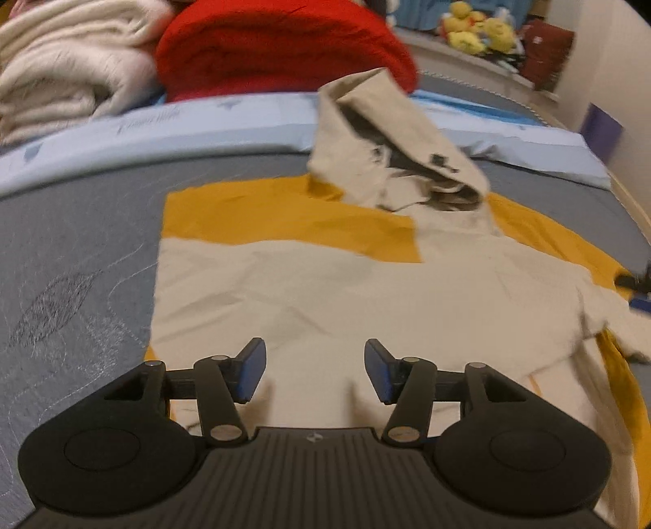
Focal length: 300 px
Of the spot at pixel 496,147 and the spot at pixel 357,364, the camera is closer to the spot at pixel 357,364.
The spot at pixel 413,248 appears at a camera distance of 13 inches.
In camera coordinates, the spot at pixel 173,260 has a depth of 11 inches.
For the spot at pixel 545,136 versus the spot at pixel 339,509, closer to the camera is the spot at pixel 339,509.
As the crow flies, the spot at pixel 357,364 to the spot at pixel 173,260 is 8 inches.
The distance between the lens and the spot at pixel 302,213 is 12 inches.
